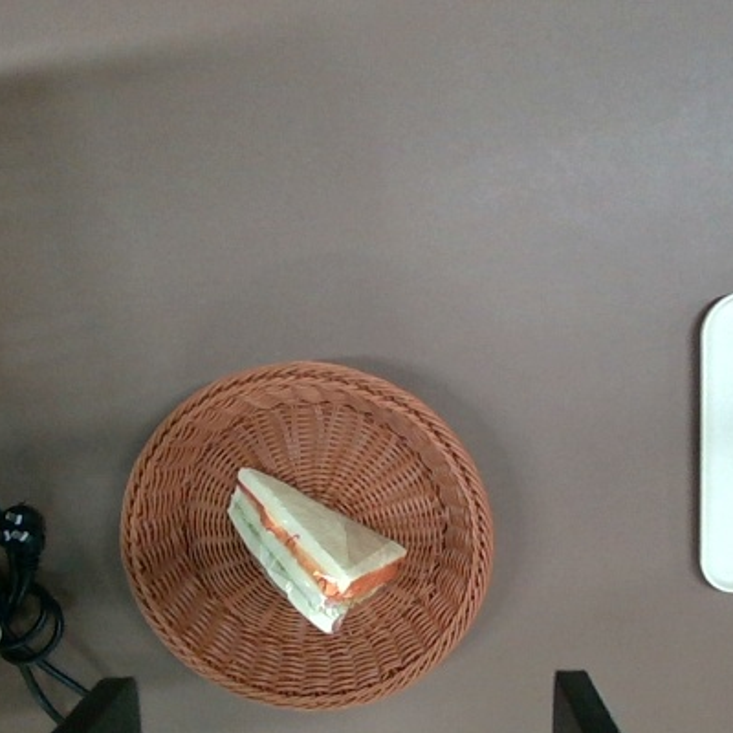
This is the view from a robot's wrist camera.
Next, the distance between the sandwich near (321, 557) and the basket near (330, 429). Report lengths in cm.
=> About 11.8 centimetres
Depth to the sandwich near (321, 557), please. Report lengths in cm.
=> About 50.4 centimetres
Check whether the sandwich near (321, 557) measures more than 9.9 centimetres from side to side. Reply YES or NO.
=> NO
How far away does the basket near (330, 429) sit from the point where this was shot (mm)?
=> About 577 millimetres
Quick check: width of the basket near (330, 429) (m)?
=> About 0.289 metres
